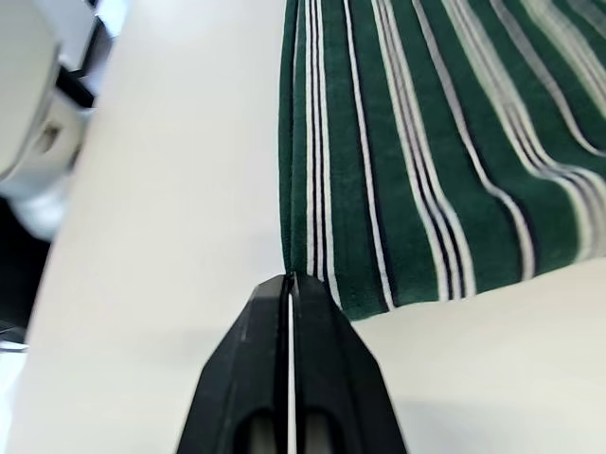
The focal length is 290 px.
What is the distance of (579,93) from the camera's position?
5.86 inches

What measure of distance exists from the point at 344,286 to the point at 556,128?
5.58 inches

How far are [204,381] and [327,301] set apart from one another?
0.034 metres

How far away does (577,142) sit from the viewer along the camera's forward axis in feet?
0.464

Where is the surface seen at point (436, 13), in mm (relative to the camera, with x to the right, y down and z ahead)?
(90, -155, 191)

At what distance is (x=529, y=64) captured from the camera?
16.2 cm

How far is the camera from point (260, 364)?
6.0cm

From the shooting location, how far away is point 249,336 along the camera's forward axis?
0.066 m

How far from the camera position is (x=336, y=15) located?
0.212 m

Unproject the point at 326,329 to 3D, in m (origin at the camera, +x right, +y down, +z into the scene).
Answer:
(0.006, 0.019, 0.066)

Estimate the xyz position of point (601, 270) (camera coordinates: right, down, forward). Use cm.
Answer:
(13.7, 1.1, 13.0)

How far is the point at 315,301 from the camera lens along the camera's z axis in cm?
7.5

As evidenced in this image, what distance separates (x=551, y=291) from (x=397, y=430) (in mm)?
124

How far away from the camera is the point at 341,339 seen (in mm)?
65

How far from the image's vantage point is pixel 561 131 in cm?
14.5
